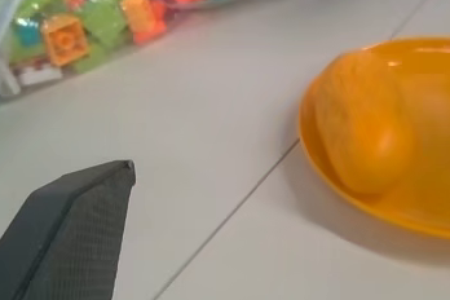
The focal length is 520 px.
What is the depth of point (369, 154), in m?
0.281
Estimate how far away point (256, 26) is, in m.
0.487
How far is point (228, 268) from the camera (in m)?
0.284
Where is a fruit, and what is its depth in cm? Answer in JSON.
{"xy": [362, 128], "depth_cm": 28.5}
